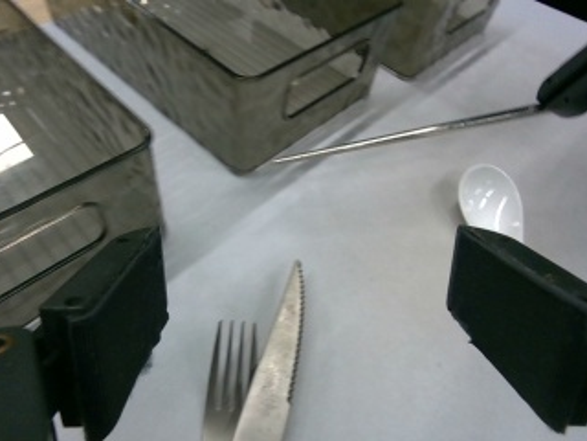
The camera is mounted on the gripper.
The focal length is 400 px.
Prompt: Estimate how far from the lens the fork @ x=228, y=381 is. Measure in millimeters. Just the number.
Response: 185

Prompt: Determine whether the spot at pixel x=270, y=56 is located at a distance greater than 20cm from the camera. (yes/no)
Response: Yes.

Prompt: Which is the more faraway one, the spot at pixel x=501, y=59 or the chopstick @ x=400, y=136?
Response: spot at pixel x=501, y=59

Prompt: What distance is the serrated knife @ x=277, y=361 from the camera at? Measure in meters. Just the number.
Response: 0.184

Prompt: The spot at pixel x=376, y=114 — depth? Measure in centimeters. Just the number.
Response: 32.2

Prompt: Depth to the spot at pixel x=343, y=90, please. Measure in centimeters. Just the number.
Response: 29.2

